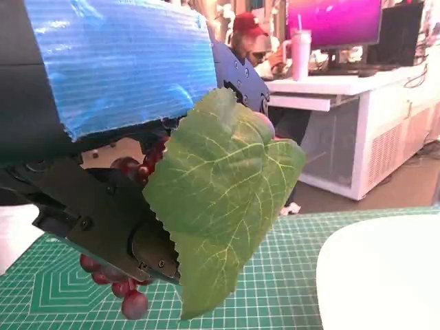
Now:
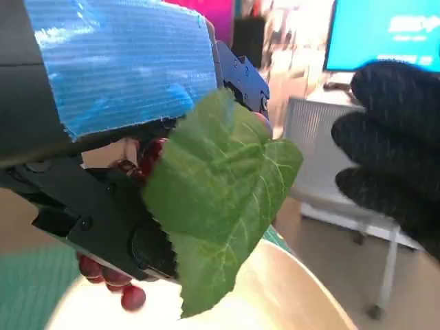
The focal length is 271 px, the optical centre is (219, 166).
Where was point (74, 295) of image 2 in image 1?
[323, 259]
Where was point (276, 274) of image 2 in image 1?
out of view
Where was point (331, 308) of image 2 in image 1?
out of view
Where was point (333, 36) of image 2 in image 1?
out of view
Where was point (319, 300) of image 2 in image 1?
out of view
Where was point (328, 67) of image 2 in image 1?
out of view
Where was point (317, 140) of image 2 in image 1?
out of view
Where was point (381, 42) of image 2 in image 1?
out of view
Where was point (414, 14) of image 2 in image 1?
out of view
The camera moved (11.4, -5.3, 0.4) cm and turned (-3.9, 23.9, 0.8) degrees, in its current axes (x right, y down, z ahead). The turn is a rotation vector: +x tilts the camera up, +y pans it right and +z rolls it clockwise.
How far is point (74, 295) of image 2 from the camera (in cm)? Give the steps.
Same point in image 1: (323, 259)
Lens distortion: small
Corrected for the turn = (323, 259) rotated by (3.9, -23.9, -0.8) degrees = (205, 233)
Parallax in x = 205 - 74 = 131 px
Pixels from centre = 205 - 219 = -14 px
Depth = (focal length × move right - pixels from centre × move ahead) / parallax = (271 × 11.4 - (-14) × 0.4) / 131 = (3089.4 - (-5.6)) / 131 = 3095 / 131 = 23.6 cm
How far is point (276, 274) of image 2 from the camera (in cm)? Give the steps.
Same point in image 1: out of view, so can't triangulate
Estimated depth ≈ 29.5 cm
